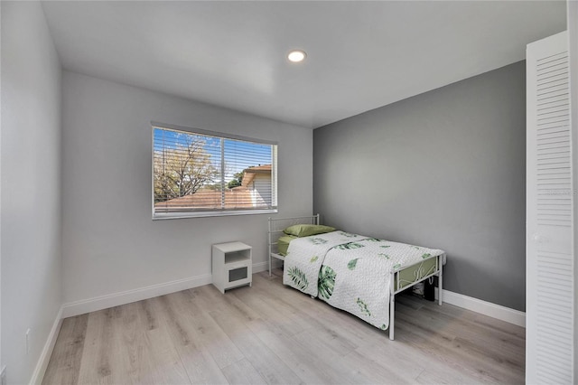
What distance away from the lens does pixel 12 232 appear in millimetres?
1190

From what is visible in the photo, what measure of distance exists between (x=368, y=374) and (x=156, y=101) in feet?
10.9

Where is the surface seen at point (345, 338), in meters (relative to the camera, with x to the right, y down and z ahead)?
(0.48, 1.24, 2.06)

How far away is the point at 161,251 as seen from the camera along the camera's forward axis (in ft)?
9.39

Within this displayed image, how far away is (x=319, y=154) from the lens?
14.2ft

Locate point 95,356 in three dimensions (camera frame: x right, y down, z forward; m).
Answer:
(-1.46, 1.23, 1.82)

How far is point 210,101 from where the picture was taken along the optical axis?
10.2ft

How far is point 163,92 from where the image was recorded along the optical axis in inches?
112

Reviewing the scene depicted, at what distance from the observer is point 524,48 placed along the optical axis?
203 cm

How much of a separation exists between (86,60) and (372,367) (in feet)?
11.3

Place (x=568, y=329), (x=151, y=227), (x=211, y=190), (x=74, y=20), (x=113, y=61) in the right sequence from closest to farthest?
1. (x=568, y=329)
2. (x=74, y=20)
3. (x=113, y=61)
4. (x=151, y=227)
5. (x=211, y=190)

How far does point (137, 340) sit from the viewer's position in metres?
2.02

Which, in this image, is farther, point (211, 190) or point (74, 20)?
point (211, 190)

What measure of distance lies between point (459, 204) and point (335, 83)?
1.87 m

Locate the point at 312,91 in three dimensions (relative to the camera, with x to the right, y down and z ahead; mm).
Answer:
(281, -1183, 2846)

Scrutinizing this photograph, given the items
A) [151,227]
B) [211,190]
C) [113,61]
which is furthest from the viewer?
[211,190]

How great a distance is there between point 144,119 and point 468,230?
147 inches

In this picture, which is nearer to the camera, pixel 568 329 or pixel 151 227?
pixel 568 329

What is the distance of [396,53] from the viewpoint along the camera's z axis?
210 cm

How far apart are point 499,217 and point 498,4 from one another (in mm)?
1781

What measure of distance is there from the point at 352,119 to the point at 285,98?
1.24 metres

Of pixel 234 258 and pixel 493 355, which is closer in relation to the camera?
pixel 493 355

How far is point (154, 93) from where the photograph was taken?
9.27 ft
